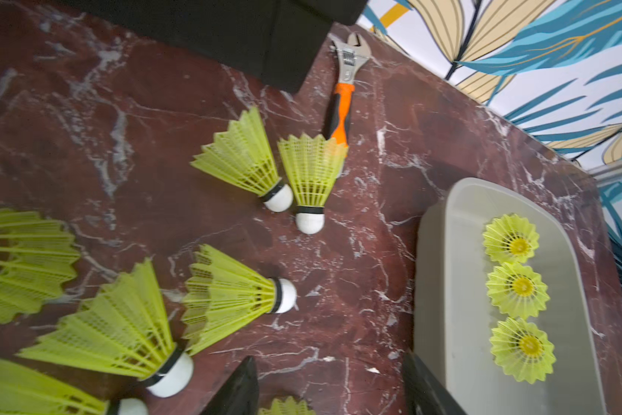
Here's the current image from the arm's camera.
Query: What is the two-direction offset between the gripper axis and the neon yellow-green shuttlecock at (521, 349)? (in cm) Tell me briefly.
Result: Shift 23.8 cm right and 18.3 cm down.
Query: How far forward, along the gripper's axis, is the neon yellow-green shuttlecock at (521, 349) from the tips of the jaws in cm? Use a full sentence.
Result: Counting only the direction the gripper points, the neon yellow-green shuttlecock at (521, 349) is ahead of the jaw tips by 14.9 cm.
